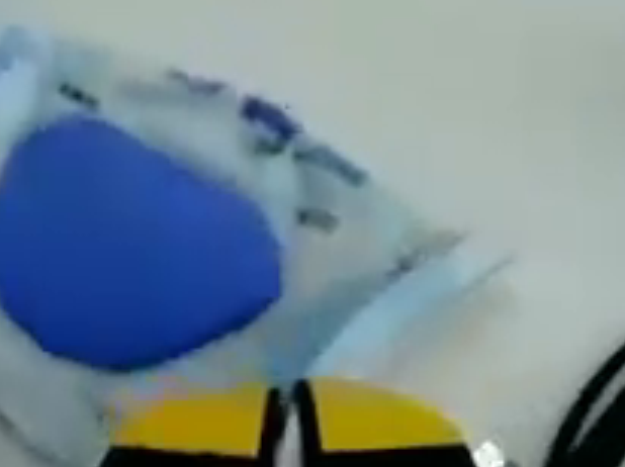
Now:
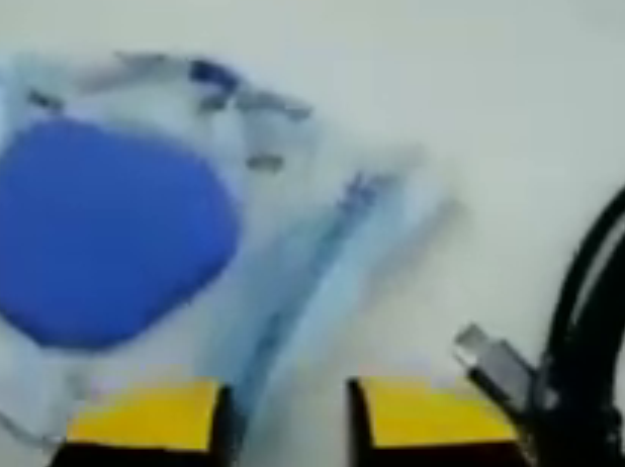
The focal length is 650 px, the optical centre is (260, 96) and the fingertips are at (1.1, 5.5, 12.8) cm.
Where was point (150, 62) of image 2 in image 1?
[203, 87]
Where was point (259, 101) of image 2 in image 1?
[314, 154]
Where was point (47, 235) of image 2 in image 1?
[65, 237]
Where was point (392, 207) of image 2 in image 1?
[436, 287]
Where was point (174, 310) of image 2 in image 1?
[203, 348]
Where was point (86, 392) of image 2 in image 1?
[102, 410]
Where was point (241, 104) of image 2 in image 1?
[296, 154]
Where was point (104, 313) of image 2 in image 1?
[123, 335]
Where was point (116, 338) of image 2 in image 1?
[137, 363]
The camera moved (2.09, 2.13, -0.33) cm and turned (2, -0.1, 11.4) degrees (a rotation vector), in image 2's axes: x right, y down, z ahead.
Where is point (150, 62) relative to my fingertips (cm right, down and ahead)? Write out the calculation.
Match in image 1: (203, 87)
Lens distortion: small
Corrected for the turn = (203, 87) rotated by (-2, 0.1, -11.4) degrees = (206, 121)
Disparity in y = 121 - 62 = 59 px
Pixels from centre = 121 - 96 = 25 px
Depth = (focal length · move down - pixels from centre · move ahead) / disparity = (650 · 2.13 - 25 · (-0.33)) / 59 = (1384.5 - (-8.25)) / 59 = 1392.75 / 59 = 23.6 cm
Right of the camera = (x - centre x) · depth / focal length = (150 - 260) · 23.6 / 650 = -4.0 cm
Down from the camera = (y - centre y) · depth / focal length = (62 - 96) · 23.6 / 650 = -1.2 cm
From the fingertips = (right, down, depth) - fingertips = (-4.0, -1.2, 23.6) - (1.1, 5.5, 12.8) = (-5.1, -6.7, 10.8) cm
Between the fingers? no
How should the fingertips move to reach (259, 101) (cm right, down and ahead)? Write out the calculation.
Match in image 1: (314, 154)
Lens distortion: small
Corrected for the turn = (314, 154) rotated by (-2, 0.1, -11.4) degrees = (328, 165)
Disparity in x = 328 - 259 = 69 px
Pixels from centre = 328 - 260 = 68 px
Depth = (focal length · move right - pixels from centre · move ahead) / disparity = (650 · 2.09 - 68 · (-0.33)) / 69 = (1358.5 - (-22.44)) / 69 = 1380.94 / 69 = 20.0 cm
Right of the camera = (x - centre x) · depth / focal length = (259 - 260) · 20.0 / 650 = 0.0 cm
Down from the camera = (y - centre y) · depth / focal length = (101 - 96) · 20.0 / 650 = 0.2 cm
From the fingertips = (right, down, depth) - fingertips = (0.0, 0.2, 20.0) - (1.1, 5.5, 12.8) = (-1.1, -5.3, 7.2) cm
Between the fingers? no
